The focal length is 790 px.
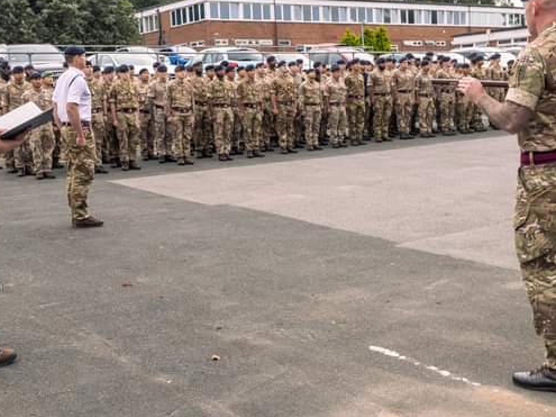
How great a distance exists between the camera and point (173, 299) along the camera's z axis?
21.7 ft

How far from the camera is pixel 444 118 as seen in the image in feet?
73.9

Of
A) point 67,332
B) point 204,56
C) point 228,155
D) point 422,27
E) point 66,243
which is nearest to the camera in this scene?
point 67,332

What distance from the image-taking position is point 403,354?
513 centimetres

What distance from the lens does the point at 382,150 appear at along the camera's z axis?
738 inches

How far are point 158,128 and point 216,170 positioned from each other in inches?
103

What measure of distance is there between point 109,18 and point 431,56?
1969 centimetres

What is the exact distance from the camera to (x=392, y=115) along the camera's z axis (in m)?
21.8

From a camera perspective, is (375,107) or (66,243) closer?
(66,243)

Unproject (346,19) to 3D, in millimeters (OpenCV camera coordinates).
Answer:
(5417, -14870, 61717)

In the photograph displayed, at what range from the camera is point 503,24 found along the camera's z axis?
71532 mm

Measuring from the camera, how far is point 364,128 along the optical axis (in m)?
20.8

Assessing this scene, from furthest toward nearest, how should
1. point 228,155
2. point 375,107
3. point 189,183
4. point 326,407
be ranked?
point 375,107, point 228,155, point 189,183, point 326,407

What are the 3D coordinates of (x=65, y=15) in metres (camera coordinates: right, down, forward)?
(-9.55, -8.72, 35.76)

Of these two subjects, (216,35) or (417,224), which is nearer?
(417,224)

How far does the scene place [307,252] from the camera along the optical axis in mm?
8137

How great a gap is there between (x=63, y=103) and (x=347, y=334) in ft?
19.3

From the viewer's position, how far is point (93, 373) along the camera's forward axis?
503cm

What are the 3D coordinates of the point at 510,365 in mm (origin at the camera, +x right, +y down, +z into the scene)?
(1444, 975, 4866)

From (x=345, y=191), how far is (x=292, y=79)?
25.0 ft

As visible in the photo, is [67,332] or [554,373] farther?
[67,332]

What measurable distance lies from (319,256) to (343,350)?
2.71 meters

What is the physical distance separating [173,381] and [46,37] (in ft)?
110
